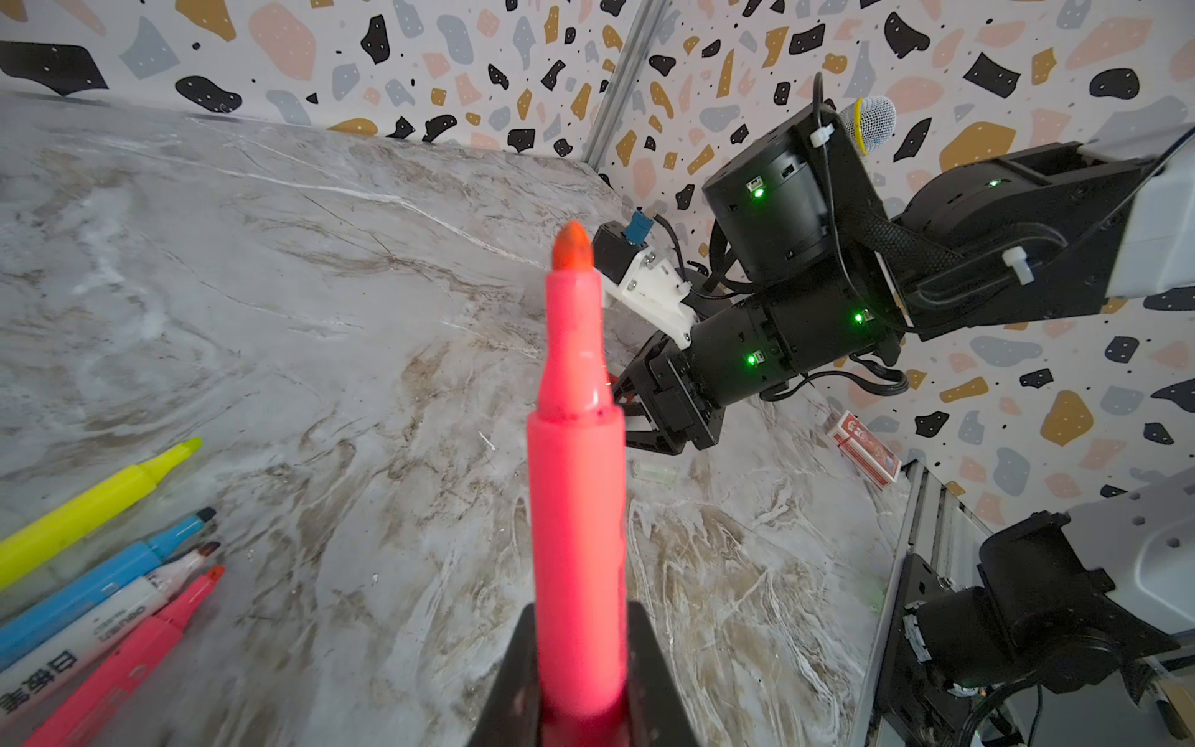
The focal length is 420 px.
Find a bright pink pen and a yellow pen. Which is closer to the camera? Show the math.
Bright pink pen: at (574, 424), depth ≈ 5.8 cm
Yellow pen: at (114, 499), depth ≈ 19.0 cm
Compare the depths: 5.8 < 19.0
Closer: bright pink pen
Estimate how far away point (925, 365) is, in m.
0.572
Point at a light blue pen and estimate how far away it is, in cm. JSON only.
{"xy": [147, 553], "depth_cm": 18.2}
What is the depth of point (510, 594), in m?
0.252
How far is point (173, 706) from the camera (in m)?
0.168
